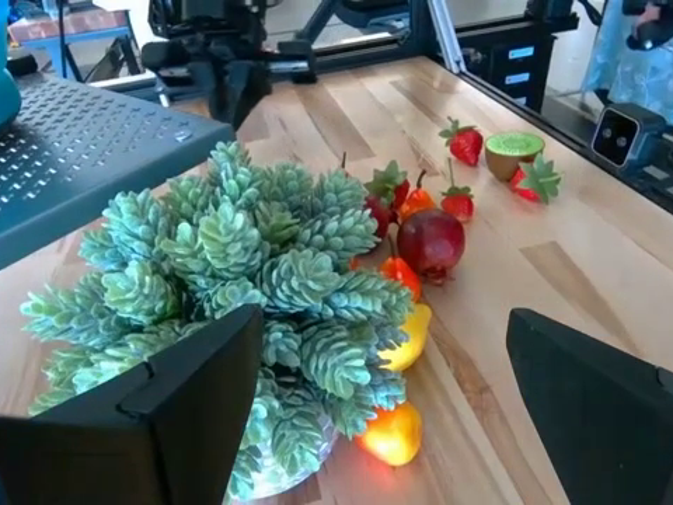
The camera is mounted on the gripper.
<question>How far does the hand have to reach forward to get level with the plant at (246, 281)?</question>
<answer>4.5 cm</answer>
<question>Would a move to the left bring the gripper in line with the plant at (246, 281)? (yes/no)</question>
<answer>Yes</answer>
